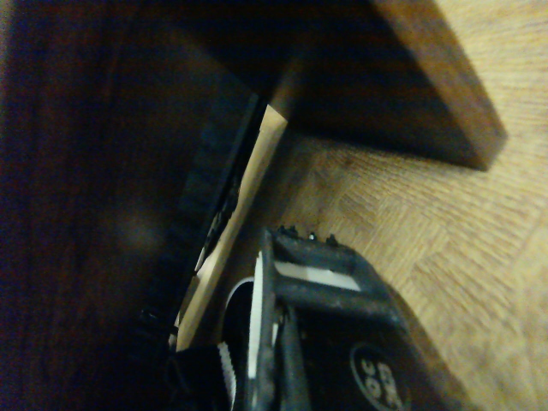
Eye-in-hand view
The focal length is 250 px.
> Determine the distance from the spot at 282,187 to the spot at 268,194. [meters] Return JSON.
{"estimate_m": 0.038}
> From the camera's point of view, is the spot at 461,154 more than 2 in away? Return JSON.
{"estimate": true}
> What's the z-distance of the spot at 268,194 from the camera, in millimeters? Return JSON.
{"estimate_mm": 252}
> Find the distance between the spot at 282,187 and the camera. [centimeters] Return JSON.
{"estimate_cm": 21.6}
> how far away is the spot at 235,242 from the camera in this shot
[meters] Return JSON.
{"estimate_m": 0.327}
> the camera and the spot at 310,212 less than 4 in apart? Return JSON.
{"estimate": false}
